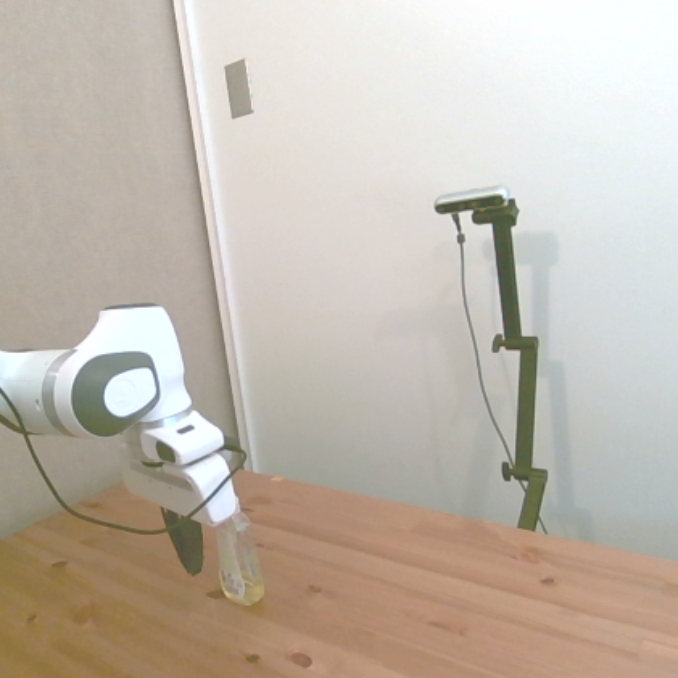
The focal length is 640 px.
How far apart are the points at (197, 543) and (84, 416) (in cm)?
25.2
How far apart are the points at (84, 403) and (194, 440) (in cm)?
13.4
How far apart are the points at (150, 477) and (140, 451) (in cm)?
6.8
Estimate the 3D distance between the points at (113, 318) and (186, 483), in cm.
20.5
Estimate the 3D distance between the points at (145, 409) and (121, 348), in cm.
6.9
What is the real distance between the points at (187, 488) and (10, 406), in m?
0.213
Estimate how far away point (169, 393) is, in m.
0.727
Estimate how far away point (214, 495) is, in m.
0.709
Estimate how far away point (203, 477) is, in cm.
70.2
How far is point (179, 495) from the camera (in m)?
0.750
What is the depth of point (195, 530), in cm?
78.9
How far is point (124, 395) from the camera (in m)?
0.654
